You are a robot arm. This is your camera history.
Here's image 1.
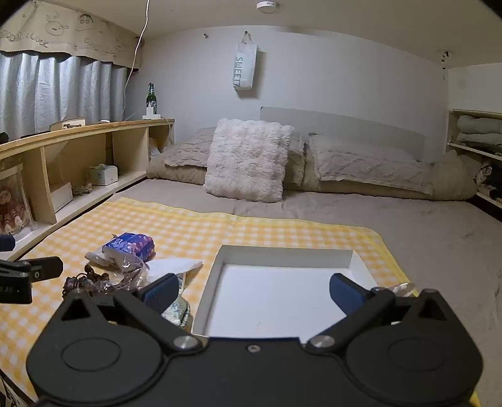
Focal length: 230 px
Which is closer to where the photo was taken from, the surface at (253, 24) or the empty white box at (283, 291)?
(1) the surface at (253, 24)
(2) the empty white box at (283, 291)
2
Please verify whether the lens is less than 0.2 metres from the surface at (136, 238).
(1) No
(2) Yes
1
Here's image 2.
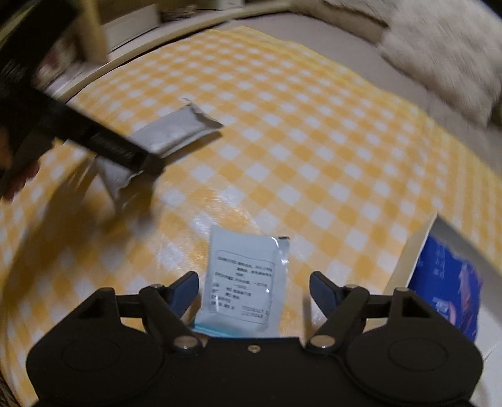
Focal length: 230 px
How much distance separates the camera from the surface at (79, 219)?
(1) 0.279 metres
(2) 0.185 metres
2
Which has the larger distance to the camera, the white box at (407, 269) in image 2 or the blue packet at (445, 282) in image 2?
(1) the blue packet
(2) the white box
2
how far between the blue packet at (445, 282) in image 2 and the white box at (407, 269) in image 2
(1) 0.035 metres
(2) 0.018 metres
1
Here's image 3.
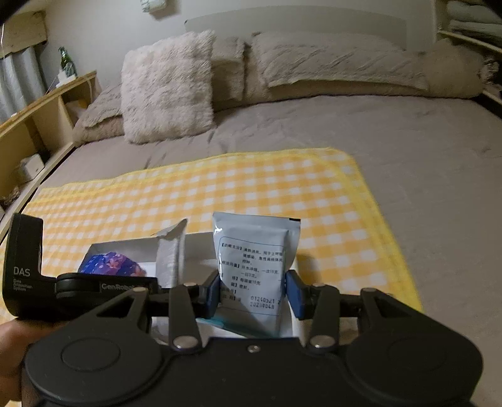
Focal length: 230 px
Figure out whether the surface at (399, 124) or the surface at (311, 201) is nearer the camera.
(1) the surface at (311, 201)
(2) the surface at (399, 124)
1
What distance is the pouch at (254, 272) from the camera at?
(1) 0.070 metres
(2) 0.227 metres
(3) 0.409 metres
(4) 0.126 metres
4
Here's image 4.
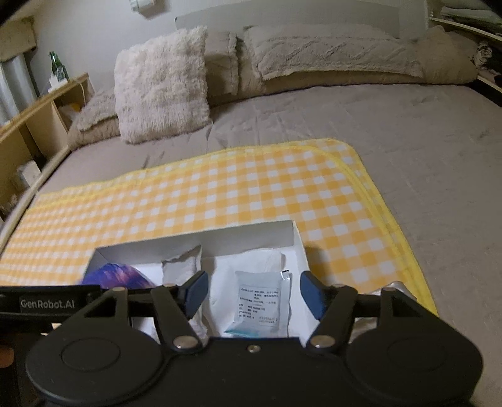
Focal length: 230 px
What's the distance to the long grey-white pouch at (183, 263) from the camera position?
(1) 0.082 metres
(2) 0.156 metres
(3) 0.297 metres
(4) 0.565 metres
3
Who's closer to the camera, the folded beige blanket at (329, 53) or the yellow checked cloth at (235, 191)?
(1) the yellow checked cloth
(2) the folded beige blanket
1
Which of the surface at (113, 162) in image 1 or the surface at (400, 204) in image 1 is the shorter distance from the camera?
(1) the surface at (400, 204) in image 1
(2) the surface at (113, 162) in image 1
1
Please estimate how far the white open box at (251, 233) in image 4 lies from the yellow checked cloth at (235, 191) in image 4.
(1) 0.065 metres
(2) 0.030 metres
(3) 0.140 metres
3
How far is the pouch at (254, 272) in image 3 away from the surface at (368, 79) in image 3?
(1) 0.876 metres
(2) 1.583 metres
1
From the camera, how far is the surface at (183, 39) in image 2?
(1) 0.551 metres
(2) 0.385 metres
2
